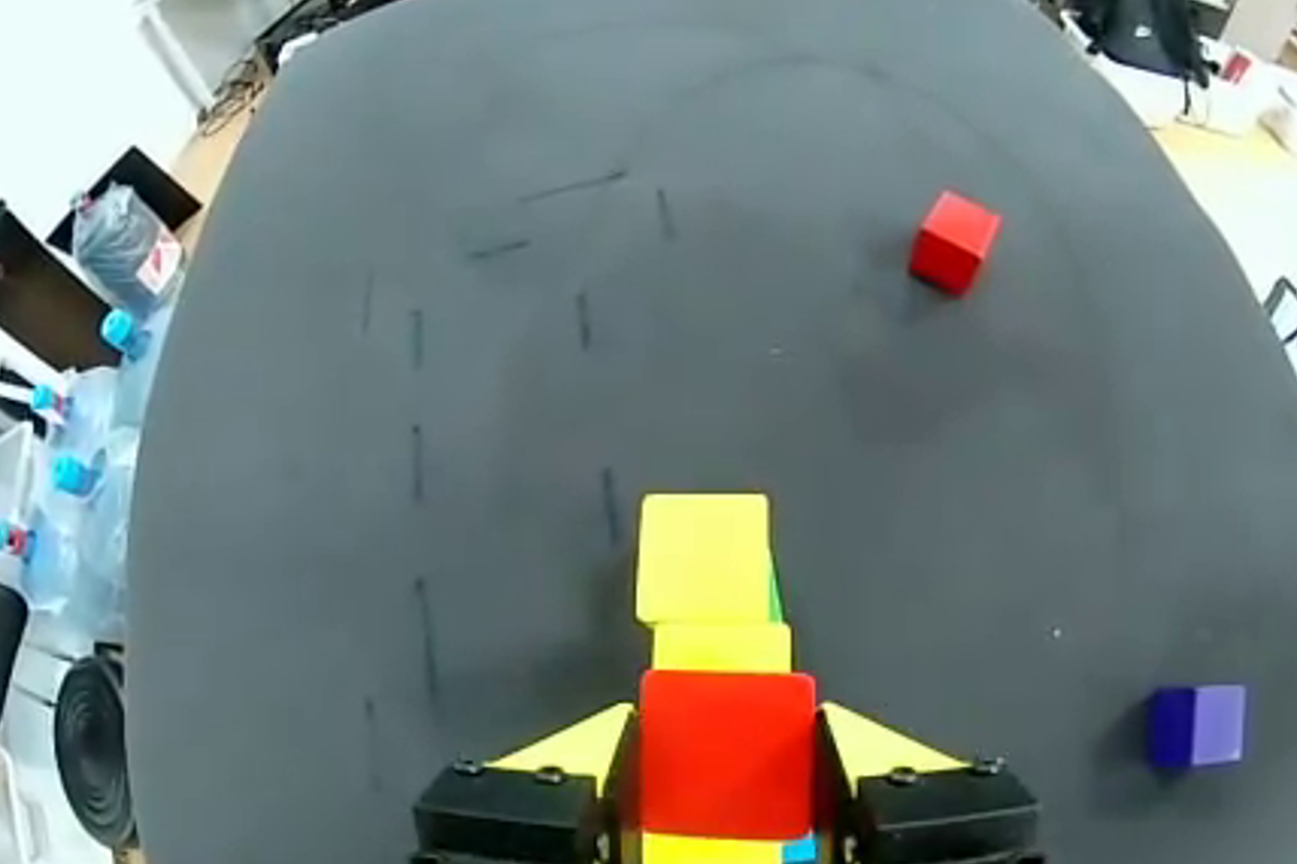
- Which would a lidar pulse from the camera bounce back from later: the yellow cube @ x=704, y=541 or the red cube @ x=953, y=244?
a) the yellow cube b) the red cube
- b) the red cube
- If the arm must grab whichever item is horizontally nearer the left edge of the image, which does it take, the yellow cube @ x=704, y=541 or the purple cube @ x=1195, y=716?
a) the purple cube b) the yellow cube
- b) the yellow cube
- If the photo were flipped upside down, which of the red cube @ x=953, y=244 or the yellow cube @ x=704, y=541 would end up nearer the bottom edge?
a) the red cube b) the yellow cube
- a) the red cube
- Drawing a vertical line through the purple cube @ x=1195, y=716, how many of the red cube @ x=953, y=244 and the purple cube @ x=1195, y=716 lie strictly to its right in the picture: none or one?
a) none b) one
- a) none
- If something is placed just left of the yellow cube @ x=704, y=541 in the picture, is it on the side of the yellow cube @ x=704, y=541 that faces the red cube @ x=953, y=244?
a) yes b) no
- b) no
